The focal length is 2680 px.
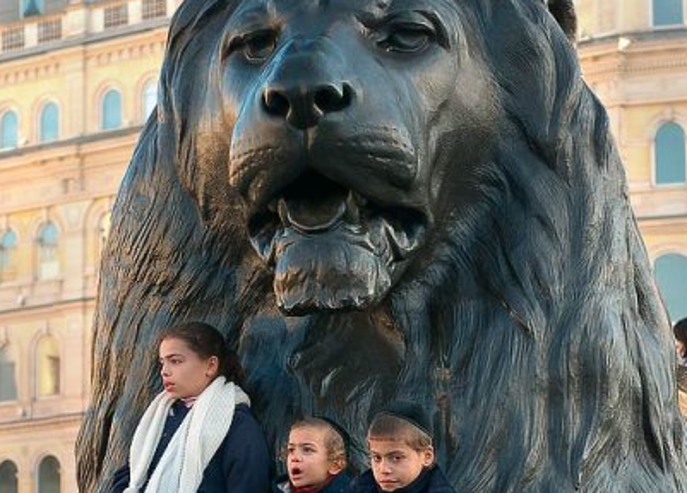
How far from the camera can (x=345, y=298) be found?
16.0 ft

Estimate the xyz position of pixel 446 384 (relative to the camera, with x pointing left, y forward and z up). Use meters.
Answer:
(-0.19, 5.08, -0.26)

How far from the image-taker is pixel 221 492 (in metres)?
4.97

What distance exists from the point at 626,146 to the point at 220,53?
56065 mm

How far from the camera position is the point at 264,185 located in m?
4.87

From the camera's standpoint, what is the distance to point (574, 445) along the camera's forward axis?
5.08 metres

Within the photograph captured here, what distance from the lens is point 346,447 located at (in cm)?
506

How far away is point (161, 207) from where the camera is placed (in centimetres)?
536

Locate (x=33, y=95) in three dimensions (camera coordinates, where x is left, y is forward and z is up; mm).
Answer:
(8471, 73082, 4144)

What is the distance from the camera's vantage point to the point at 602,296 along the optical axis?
5174 millimetres

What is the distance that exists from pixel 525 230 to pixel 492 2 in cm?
46

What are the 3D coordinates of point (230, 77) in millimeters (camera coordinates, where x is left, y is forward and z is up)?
(214, 5084, 320)

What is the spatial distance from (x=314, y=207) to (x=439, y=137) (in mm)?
317

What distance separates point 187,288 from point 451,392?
60cm

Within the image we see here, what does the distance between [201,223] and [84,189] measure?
218 ft

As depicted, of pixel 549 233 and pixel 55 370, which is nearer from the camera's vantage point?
pixel 549 233

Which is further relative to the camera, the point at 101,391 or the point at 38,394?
the point at 38,394

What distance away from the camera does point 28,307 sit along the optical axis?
2857 inches

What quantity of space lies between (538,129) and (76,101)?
220ft

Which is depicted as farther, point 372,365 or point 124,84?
point 124,84

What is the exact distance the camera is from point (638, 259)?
5.40m
